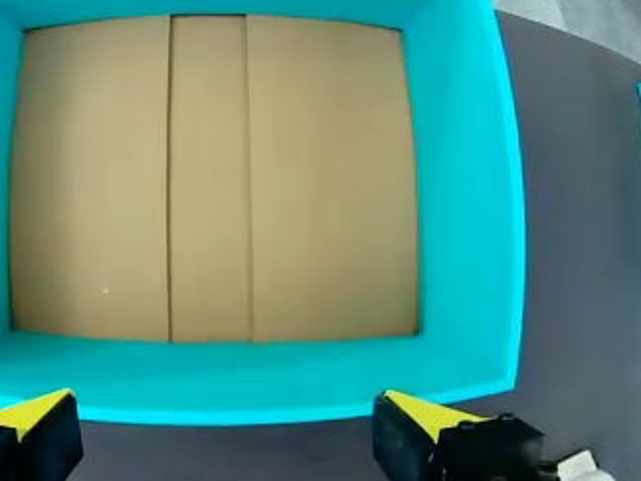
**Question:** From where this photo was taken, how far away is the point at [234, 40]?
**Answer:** 32.3 centimetres

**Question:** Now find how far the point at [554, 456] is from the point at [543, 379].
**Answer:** 12.6 centimetres

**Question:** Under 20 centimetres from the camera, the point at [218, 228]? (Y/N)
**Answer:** N

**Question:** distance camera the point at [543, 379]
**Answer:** 40.6 centimetres

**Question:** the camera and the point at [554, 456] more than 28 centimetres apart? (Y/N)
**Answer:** Y

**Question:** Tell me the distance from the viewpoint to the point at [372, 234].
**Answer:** 35.0 centimetres

